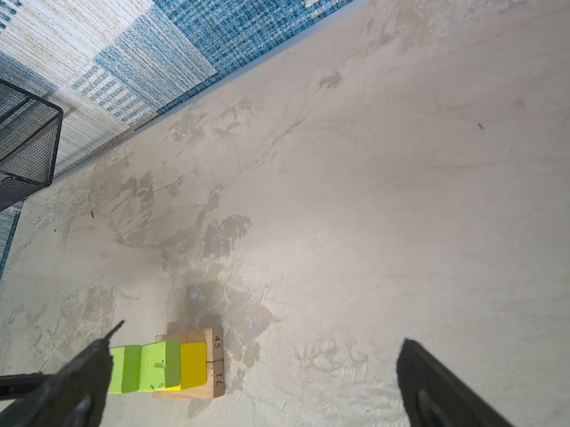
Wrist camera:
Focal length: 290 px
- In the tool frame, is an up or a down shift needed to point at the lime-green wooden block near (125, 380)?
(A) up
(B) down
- B
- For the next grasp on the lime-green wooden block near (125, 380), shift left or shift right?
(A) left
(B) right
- A
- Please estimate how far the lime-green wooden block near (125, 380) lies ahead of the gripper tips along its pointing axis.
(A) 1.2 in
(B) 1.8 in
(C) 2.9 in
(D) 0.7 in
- C
